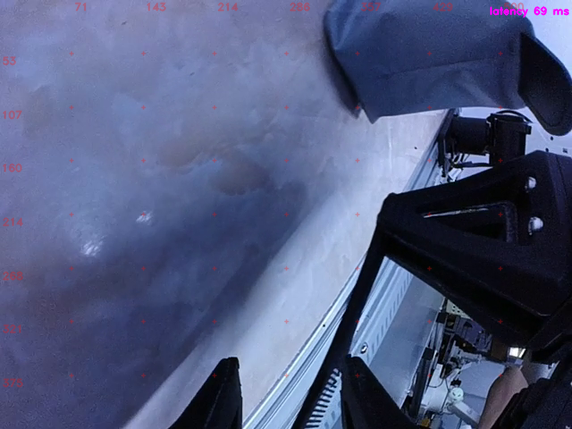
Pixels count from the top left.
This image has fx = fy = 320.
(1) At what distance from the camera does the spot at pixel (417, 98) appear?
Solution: 0.14 meters
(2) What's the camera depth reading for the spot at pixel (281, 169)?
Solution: 0.13 meters
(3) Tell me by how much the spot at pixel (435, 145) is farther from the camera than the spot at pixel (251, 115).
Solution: 0.28 meters
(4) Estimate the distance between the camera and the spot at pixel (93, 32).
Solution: 0.06 meters
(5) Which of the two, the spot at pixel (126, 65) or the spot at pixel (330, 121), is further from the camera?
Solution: the spot at pixel (330, 121)
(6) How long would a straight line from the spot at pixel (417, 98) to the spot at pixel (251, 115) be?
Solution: 0.09 meters
